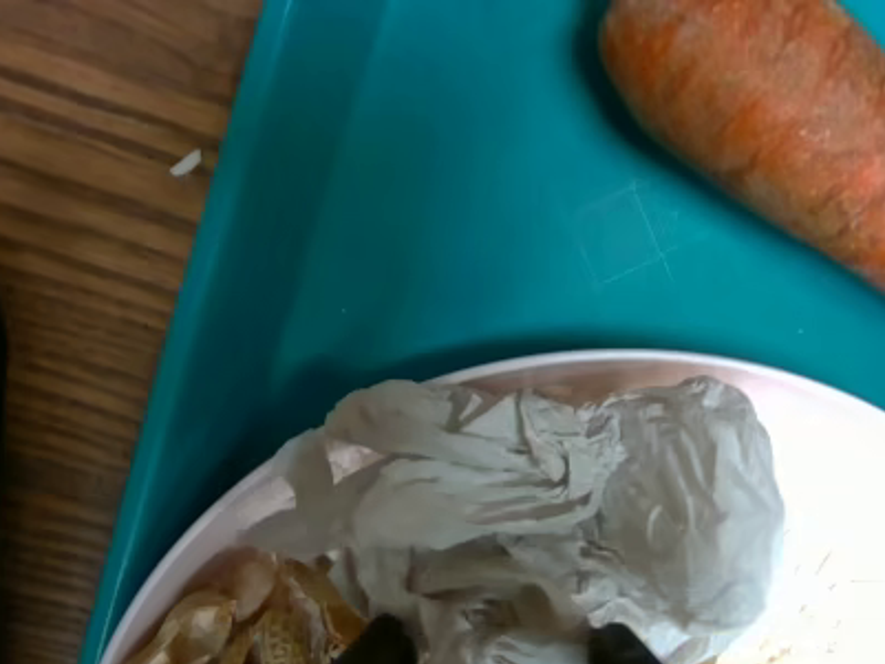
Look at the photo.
In image coordinates, the gripper lies on the following side of the carrot at (x=758, y=80): left.
The vertical direction in the image that takes the gripper toward the carrot at (x=758, y=80) is up.
